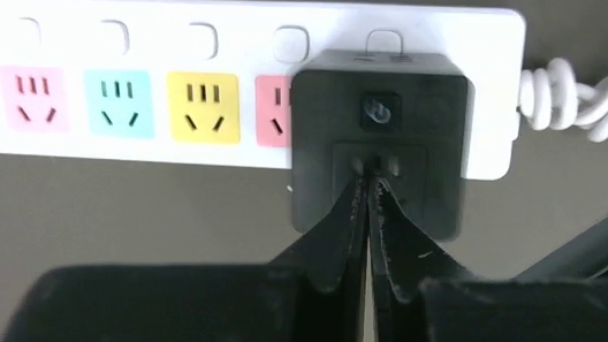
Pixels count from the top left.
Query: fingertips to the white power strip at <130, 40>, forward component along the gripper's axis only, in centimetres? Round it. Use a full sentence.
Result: In the pointing direction, the distance still to close between the jaws and the white power strip at <130, 40> is 8 cm.
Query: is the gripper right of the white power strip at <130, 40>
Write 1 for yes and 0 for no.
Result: 1
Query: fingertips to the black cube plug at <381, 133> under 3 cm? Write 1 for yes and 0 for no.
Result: 1
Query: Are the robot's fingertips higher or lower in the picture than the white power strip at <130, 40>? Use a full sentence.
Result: In the picture, the robot's fingertips appear lower than the white power strip at <130, 40>.
